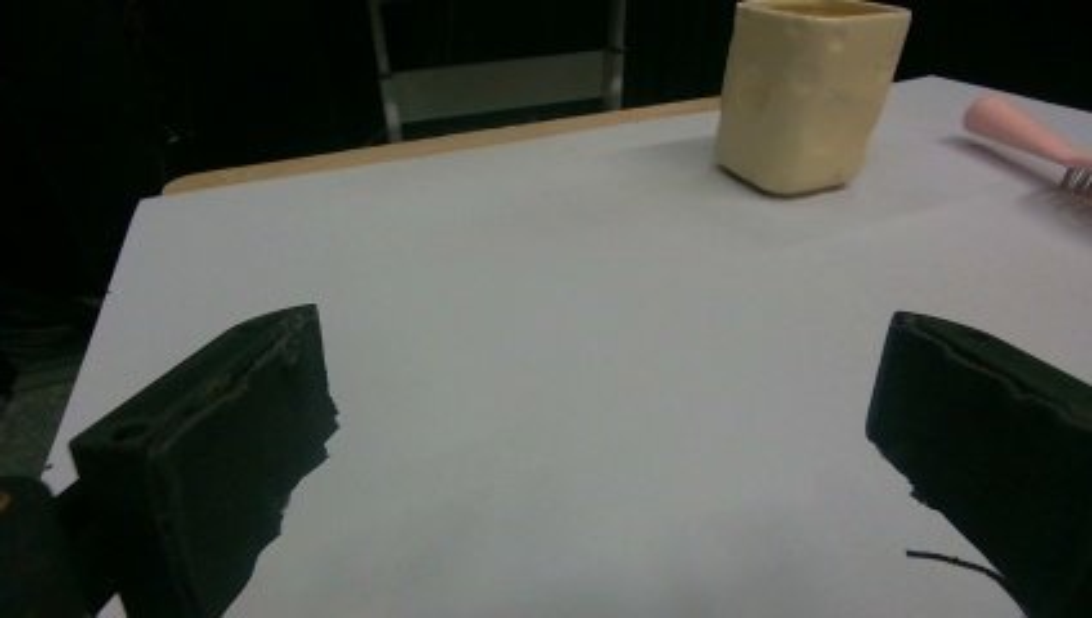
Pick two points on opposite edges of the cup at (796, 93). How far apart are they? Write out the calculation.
Real span ≈ 10.0 cm
Opposite edges: (725, 82), (883, 108)
Span in pixels = sqrt((883 - 725)^2 + (108 - 82)^2) = 160 px
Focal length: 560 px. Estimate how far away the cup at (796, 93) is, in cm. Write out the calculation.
Depth = focal length * real span / span in pixels = 560 * 10.0 / 160 = 35.0 cm
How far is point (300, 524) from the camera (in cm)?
18.3
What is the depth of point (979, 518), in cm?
7.4
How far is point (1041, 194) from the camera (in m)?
0.382
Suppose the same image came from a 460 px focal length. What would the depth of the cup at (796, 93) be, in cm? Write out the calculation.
Depth = focal length * real span / span in pixels = 460 * 10.0 / 160 = 28.8 cm
